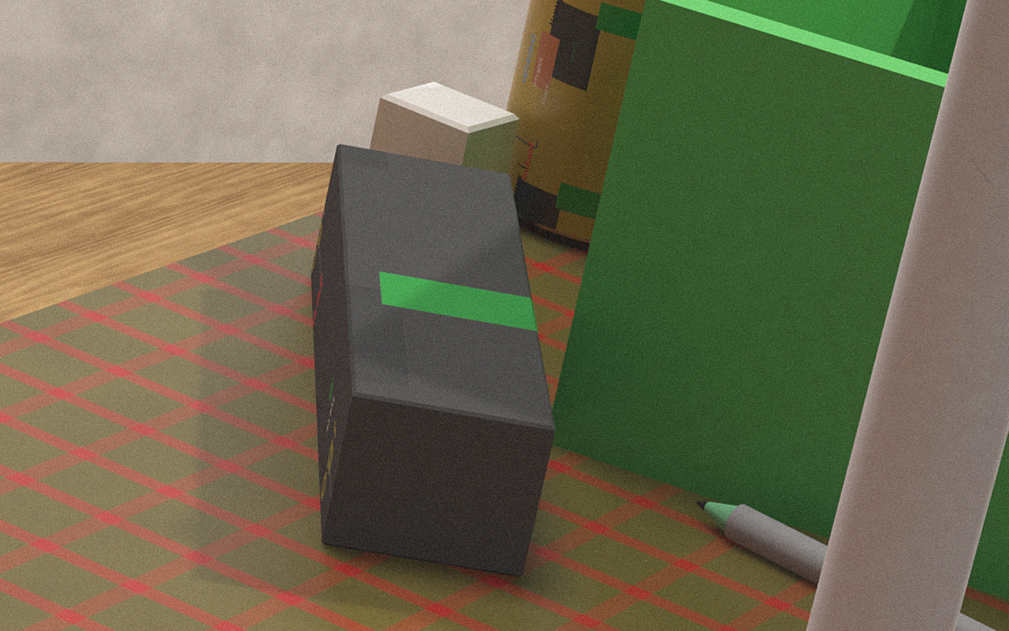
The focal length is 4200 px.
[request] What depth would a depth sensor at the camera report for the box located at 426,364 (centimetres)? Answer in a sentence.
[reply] The box located at 426,364 appears at a camera distance of 98.9 cm.
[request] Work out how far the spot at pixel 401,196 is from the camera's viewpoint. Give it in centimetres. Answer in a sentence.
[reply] The estimated depth of the spot at pixel 401,196 from the camera is 109.9 cm.
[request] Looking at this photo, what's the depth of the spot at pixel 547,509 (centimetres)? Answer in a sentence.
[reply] From the lens, the spot at pixel 547,509 is about 102.4 cm away.
